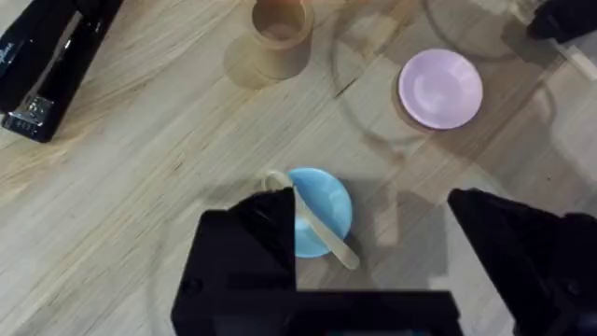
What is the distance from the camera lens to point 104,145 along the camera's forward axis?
31.6 centimetres

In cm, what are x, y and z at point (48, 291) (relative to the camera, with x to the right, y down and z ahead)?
(-21.3, 10.4, 29.3)

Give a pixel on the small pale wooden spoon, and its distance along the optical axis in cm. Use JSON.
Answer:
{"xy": [312, 222], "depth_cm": 28.9}

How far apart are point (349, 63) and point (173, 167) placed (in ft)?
0.646

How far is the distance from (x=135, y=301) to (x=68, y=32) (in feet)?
0.807

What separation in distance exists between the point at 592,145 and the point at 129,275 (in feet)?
1.469

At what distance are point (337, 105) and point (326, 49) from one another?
0.190 feet

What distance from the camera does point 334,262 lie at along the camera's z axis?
303mm

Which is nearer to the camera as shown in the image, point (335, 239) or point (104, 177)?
point (335, 239)

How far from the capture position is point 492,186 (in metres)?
0.318

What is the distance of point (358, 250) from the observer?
305mm

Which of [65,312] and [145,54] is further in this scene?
[145,54]

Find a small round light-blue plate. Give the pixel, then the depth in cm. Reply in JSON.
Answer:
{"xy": [326, 207], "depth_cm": 30.5}

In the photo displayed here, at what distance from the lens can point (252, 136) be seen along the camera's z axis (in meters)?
0.320

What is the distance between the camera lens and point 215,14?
0.341 metres

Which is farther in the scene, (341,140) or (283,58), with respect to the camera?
(341,140)

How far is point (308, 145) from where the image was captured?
1.051 ft

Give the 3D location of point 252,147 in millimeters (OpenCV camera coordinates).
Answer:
(-41, -23, 319)

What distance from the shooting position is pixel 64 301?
292 millimetres
